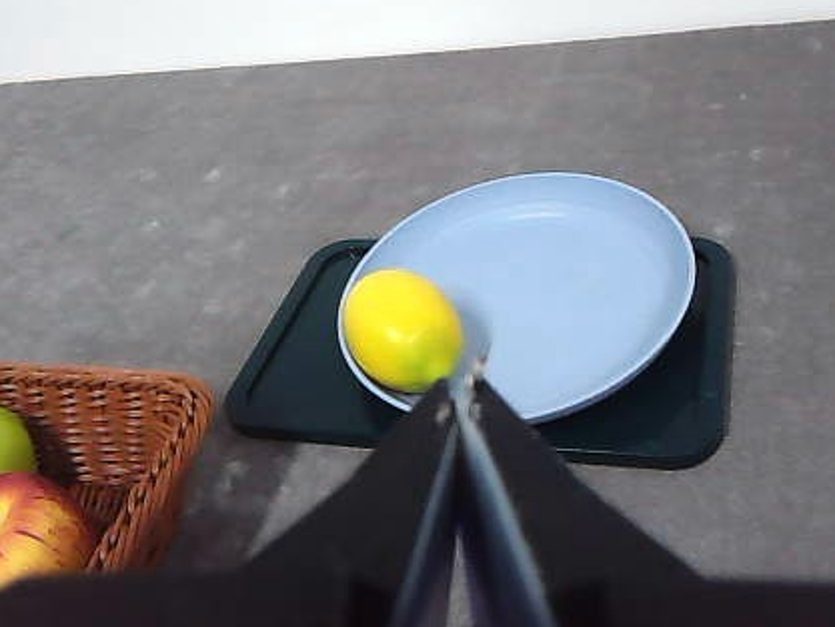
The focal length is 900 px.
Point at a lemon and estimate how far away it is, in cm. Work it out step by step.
Position in the image: (401, 325)
Edges: (362, 369), (440, 291)
Apparent size = √((440 - 362)² + (369 - 291)²) = 110 px
True size ≈ 5.6 cm
Depth = focal length · true size / apparent size = 900 · 5.6 / 110 = 45.8 cm
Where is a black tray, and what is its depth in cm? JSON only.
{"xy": [295, 391], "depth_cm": 50.2}
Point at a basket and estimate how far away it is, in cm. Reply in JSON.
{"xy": [117, 431], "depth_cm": 46.3}
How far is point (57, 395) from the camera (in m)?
0.47
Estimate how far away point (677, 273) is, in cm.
48.3
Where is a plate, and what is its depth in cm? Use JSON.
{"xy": [561, 269], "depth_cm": 52.8}
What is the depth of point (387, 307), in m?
0.46
